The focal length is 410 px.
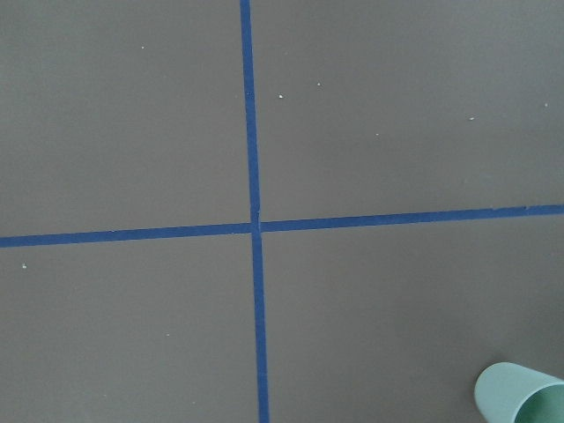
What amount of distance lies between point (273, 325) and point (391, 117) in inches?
9.28

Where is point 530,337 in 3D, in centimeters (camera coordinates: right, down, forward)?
(24.2, 12.2, 39.8)

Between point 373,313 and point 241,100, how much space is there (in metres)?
0.246

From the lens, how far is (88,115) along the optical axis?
15.91 inches

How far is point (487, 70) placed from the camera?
40.9cm

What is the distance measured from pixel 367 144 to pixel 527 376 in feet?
0.825

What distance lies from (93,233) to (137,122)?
4.64 inches

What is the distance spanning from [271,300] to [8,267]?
258 millimetres

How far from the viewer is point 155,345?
395mm

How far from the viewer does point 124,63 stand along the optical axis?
1.332ft

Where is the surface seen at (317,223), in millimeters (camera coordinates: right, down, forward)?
(35, 10, 402)

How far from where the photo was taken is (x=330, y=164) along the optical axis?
40.4cm

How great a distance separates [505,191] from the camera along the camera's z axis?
404mm

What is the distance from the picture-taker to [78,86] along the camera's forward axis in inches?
15.95

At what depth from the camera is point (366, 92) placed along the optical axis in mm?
408

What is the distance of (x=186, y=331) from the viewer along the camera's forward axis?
39.5 centimetres

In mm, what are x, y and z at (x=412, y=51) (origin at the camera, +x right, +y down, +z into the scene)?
(131, -162, 409)

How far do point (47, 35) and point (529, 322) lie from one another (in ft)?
1.818
